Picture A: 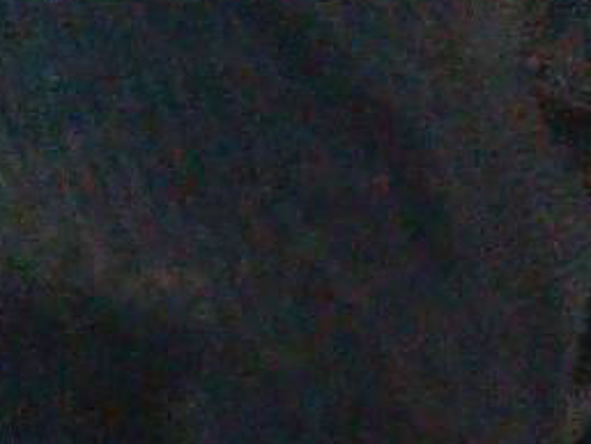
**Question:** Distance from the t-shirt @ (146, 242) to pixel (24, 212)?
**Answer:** About 0.8cm.

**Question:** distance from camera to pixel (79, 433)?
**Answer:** About 6.1cm.

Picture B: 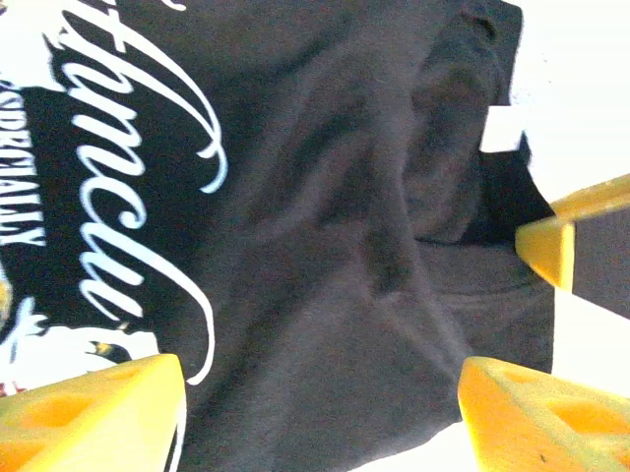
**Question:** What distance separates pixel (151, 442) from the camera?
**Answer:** About 7.9cm.

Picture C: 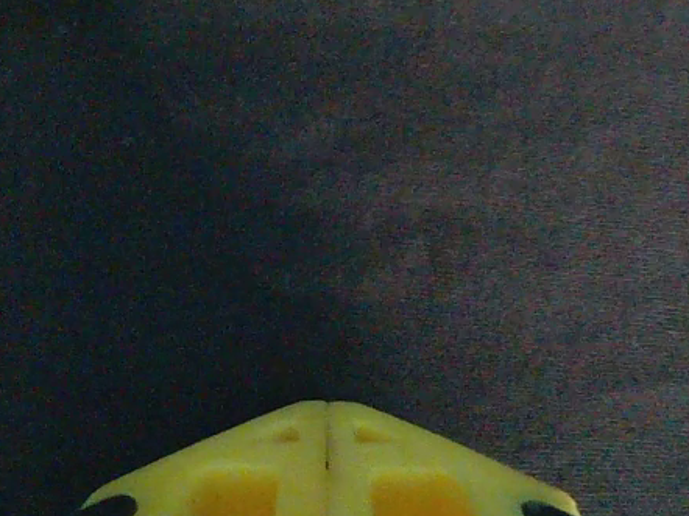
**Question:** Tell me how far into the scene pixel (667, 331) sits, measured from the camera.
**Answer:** About 10.8cm.

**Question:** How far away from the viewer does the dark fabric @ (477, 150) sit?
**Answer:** About 9.9cm.

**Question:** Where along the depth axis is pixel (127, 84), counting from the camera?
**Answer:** About 9.0cm.

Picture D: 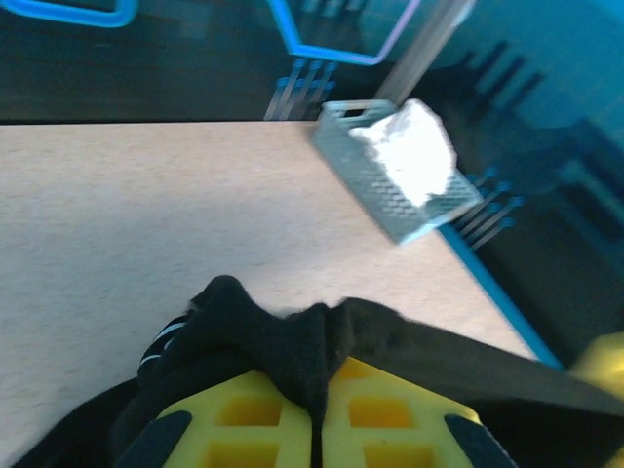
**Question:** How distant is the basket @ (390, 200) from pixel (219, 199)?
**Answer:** About 28.0cm.

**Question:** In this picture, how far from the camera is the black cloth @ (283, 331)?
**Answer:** About 8.0cm.

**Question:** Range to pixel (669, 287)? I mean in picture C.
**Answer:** About 10.7cm.

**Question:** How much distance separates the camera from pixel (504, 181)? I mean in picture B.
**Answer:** About 22.1cm.

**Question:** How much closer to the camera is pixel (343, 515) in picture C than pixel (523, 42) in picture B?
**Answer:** 22.9cm.

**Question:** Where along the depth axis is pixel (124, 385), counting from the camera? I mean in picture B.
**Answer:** About 7.4cm.

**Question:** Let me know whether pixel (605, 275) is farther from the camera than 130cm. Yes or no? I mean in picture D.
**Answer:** No.

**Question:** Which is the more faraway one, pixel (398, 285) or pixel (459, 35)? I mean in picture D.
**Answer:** Pixel (459, 35).

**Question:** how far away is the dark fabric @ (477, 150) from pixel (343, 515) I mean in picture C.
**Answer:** About 6.1cm.

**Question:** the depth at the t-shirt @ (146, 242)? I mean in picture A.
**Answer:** About 5.6cm.

